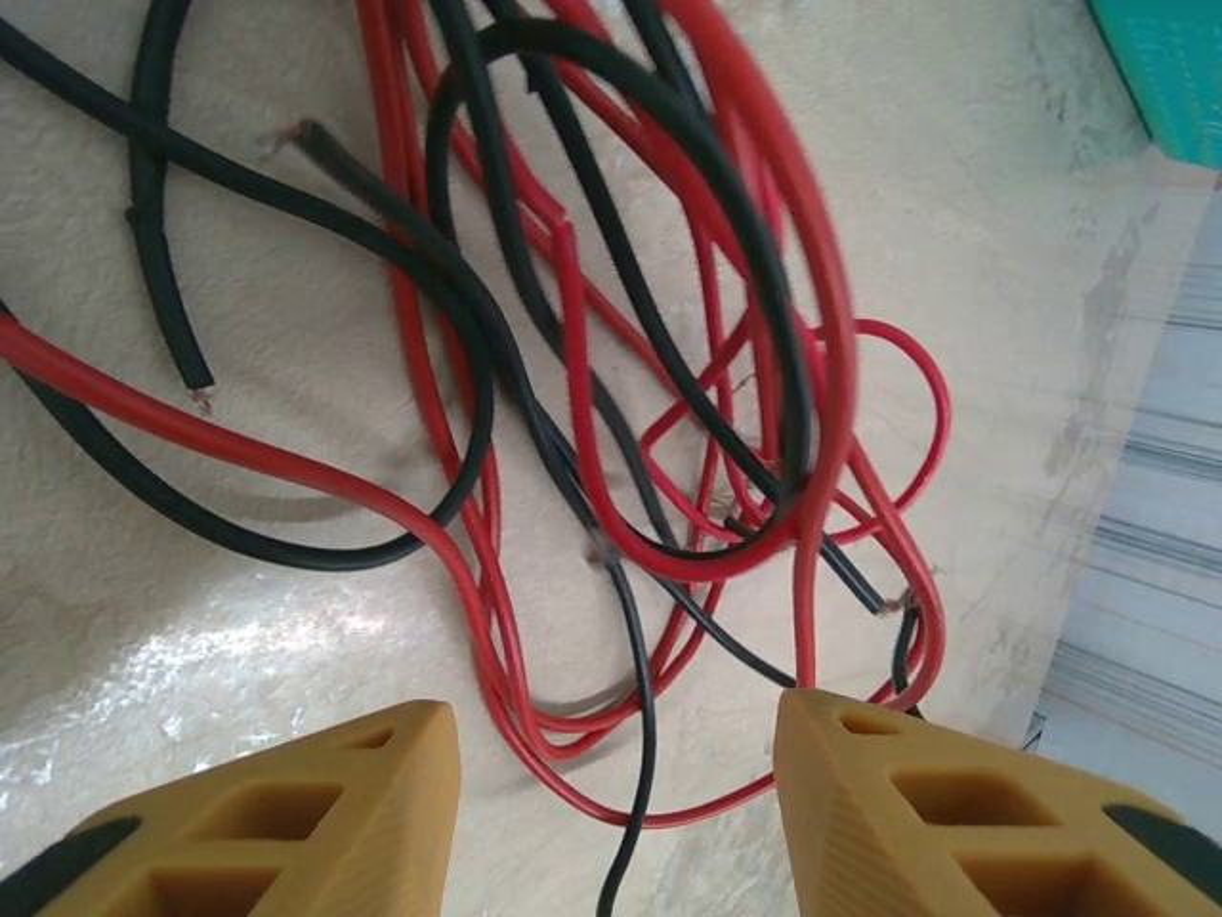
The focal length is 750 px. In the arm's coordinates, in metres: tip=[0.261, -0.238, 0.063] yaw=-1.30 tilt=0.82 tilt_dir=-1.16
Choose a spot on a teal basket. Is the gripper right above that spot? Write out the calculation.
Teal basket: pixel (1165, 42)
Going straight down, the gripper lands at: (399, 586)
Error right in the picture ≈ 0.302 m
Error up in the picture ≈ 0.111 m
Picture right, in the arm's axes = (cos(yaw), sin(yaw)) = (cos(-1.30), sin(-1.30)) = (0.267, -0.964)
Picture up, in the arm's axes = (-sin(yaw), cos(yaw)) = (0.964, 0.267)
Move = error right * picture right + error up * picture up = 0.302 * (0.267, -0.964) + 0.111 * (0.964, 0.267) = (0.188, -0.261) m
Goal = tip + move = (0.261, -0.238) + (0.188, -0.261) = (0.449, -0.499) m
Length of the move = sqrt(0.188^2 + (-0.261)^2) = 0.322 m
Lined up (within 0.02 m)? 0.322 >= 0.02, so no
